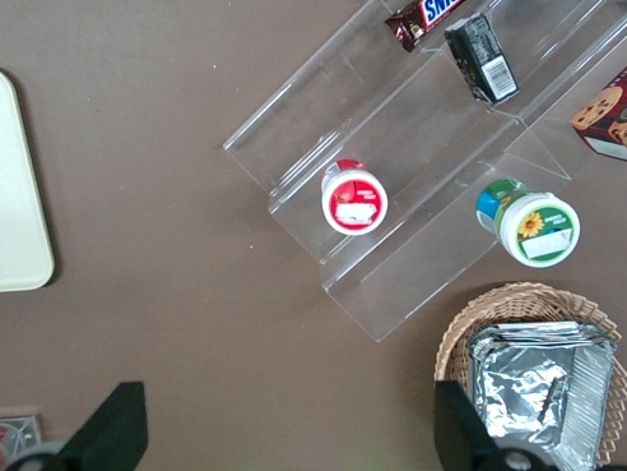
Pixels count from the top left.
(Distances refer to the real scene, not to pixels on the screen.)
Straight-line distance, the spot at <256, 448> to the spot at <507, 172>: four hundred eighty-three millimetres.
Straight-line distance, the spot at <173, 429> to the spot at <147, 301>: one hundred eighty-five millimetres.
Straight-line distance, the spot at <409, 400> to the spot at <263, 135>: three hundred ninety-five millimetres.
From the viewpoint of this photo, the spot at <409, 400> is six hundred eighty millimetres away.
